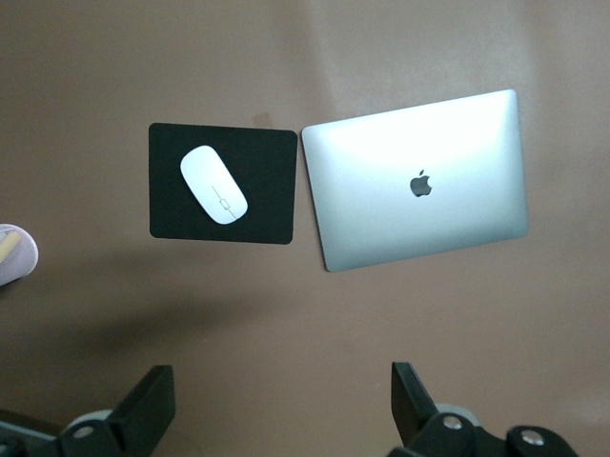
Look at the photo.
- Need the laptop's length.
- about 30.2 cm
- I'm about to grab the laptop. How wide is it?
- about 20.9 cm
